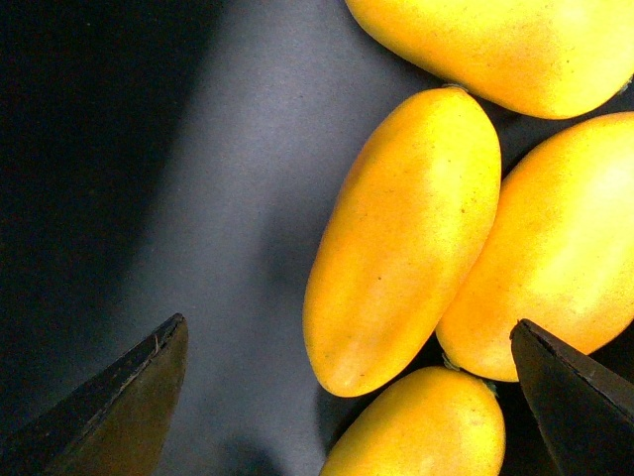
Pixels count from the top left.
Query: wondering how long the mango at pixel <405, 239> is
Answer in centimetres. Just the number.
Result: 11.1
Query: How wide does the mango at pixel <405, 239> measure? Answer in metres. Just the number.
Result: 0.049
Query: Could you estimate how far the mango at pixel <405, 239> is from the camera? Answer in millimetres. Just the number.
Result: 121
